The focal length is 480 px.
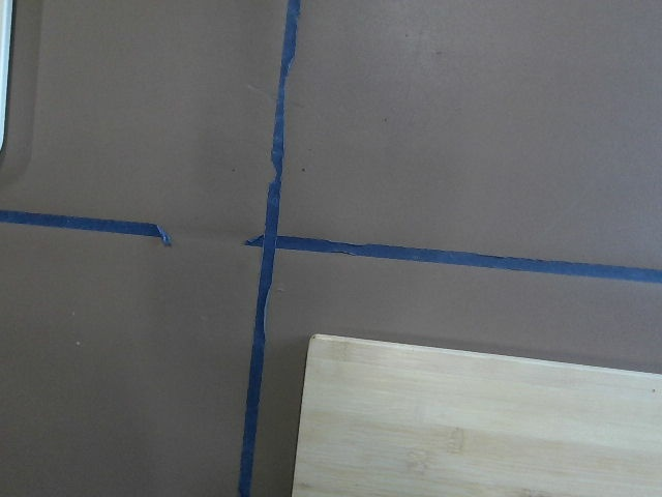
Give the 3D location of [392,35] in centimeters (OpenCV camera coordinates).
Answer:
(4.7, -16.5, 37.3)

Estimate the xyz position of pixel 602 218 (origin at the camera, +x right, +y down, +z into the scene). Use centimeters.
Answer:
(20.6, -2.1, 36.5)

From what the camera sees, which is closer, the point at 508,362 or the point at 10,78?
the point at 508,362

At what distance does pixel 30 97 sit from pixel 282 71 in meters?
0.20

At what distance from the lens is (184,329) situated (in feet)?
1.24

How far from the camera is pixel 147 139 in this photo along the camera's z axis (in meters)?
0.38

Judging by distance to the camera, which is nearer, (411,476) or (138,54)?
(411,476)

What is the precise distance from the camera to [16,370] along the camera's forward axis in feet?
1.25

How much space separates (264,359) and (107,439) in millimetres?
141

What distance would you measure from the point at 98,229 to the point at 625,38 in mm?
437

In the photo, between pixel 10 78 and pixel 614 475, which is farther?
pixel 10 78

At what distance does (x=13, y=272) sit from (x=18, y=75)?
160 millimetres

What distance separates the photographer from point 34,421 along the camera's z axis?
38.1 cm

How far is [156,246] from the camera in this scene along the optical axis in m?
0.38

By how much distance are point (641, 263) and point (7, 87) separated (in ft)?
1.70

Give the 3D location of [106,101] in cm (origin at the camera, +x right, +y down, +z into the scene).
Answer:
(-18.1, -11.6, 38.1)

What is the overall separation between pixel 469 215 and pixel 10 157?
368 mm

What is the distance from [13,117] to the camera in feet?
1.26

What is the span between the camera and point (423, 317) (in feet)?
1.21

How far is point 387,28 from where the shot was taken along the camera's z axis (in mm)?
373

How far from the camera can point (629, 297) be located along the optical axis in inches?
14.31
